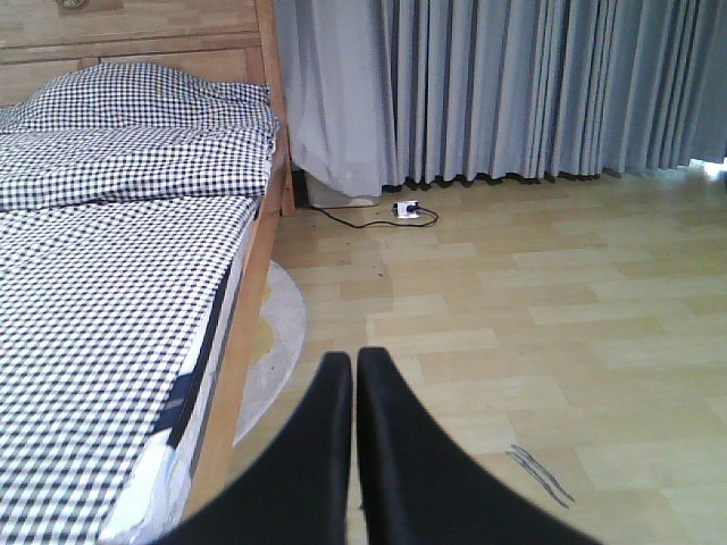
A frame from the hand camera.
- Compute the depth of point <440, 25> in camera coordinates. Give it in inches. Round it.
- It's 97 in away.
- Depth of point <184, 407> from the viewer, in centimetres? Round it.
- Its depth is about 81 cm.
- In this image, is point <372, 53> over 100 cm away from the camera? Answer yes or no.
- yes
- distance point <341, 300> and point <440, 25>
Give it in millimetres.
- About 1338 mm apart.
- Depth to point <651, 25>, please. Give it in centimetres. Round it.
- Maybe 248 cm.
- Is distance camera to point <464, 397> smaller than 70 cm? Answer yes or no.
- no
